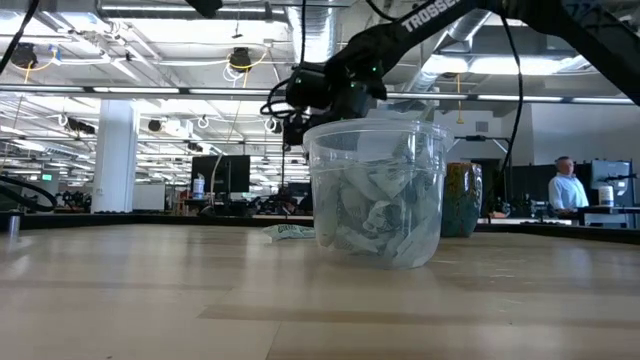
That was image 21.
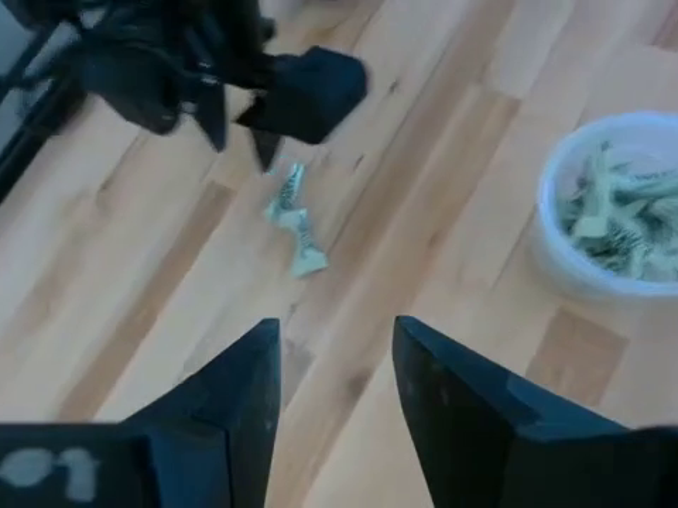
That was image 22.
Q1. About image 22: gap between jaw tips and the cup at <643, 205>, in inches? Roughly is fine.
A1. approx. 10 inches

